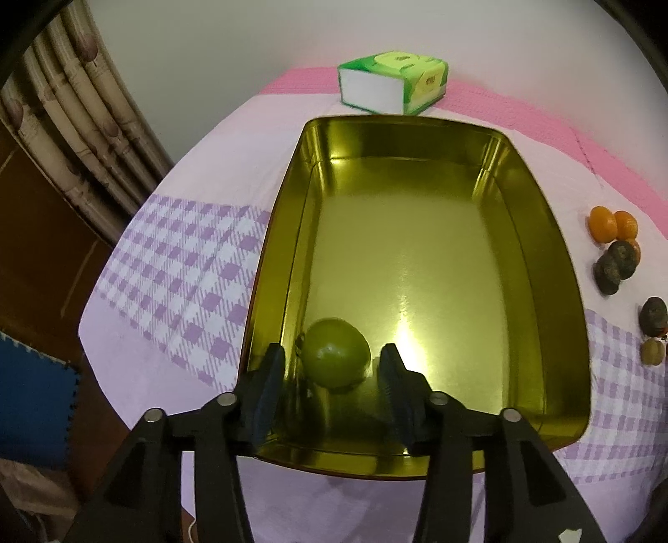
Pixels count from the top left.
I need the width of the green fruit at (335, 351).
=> 3.4 centimetres
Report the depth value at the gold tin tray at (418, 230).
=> 17.5 centimetres
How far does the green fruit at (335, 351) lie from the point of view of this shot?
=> 11.7 centimetres
